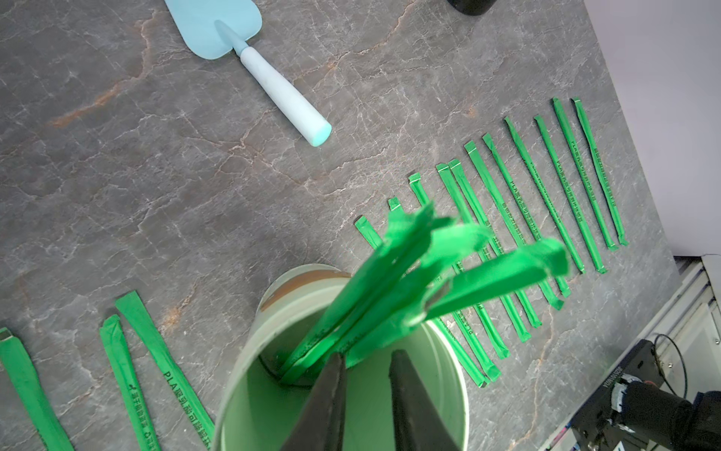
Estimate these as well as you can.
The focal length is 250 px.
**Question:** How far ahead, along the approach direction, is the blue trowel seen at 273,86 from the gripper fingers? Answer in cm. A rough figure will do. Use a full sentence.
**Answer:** The remaining forward travel before the fingers are even with the blue trowel seen at 273,86 is 20 cm.

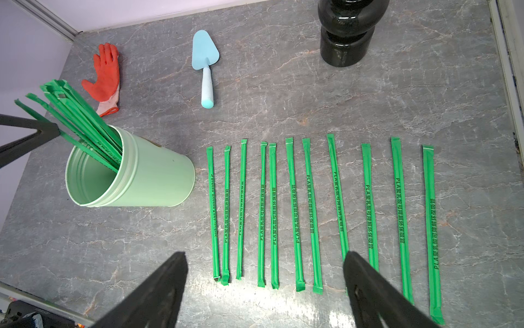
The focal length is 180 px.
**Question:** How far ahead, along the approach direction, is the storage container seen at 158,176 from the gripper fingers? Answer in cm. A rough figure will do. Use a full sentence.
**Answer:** The remaining forward travel before the fingers are even with the storage container seen at 158,176 is 20 cm.

